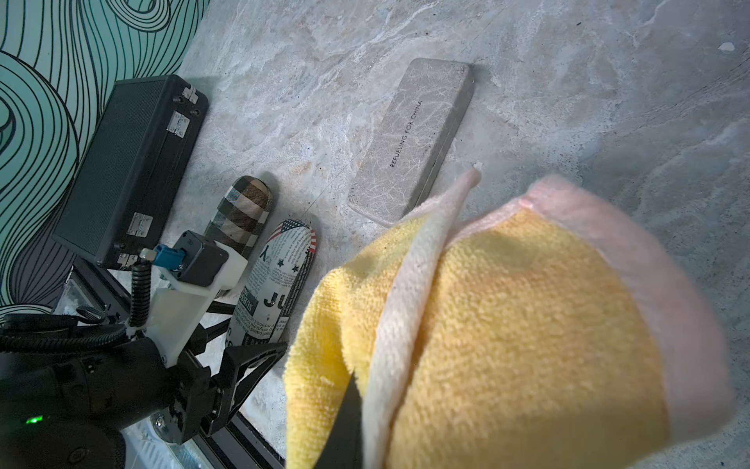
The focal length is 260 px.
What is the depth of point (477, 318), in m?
0.074
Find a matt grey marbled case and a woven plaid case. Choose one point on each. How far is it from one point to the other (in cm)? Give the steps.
Matt grey marbled case: at (410, 142), depth ≈ 25.5 cm
Woven plaid case: at (243, 210), depth ≈ 32.7 cm
Difference across the image ≈ 20.8 cm
Depth difference = 32.7 - 25.5 = 7.2 cm
Straight-line distance = √(difference across the image² + depth difference²) = √(20.8² + 7.2²) = 22.0 cm
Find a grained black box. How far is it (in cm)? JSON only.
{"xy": [130, 162], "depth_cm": 41.1}
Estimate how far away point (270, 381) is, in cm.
29.5
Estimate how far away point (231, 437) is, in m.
0.296
